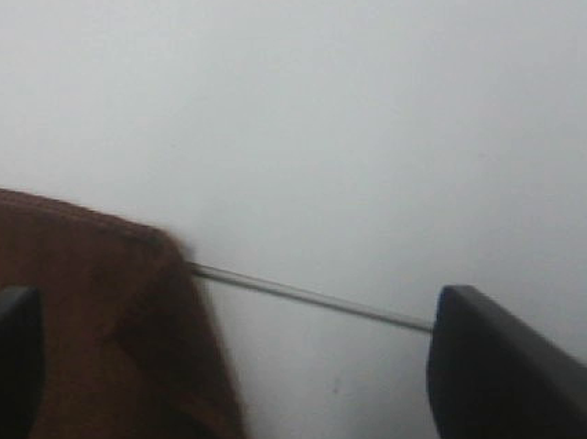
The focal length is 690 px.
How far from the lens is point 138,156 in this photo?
0.657ft

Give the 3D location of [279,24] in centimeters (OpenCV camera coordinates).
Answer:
(-0.4, -6.3, 21.8)

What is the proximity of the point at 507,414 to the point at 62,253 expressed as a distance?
13.2cm

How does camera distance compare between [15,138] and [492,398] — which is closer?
[492,398]

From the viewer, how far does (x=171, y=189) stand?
0.20 metres

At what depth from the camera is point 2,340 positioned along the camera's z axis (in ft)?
0.32

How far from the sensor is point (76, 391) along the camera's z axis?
6.99 inches

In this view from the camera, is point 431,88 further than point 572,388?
Yes

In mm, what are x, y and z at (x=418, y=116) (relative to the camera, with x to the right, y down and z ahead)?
(36, -30, 205)

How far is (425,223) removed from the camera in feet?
0.63

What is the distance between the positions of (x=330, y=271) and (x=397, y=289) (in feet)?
0.06

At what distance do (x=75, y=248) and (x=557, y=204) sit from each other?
133 millimetres

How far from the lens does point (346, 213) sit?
0.633 feet

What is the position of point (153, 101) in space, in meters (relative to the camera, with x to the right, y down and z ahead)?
(-0.043, -0.036, 0.207)

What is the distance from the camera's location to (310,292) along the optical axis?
0.18 m

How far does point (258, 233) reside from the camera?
19.1 centimetres

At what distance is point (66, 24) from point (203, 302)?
0.10 m

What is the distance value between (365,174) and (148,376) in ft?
0.27

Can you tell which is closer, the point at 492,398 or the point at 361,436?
the point at 492,398

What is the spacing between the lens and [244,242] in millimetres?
190

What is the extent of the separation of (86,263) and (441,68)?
0.393 ft
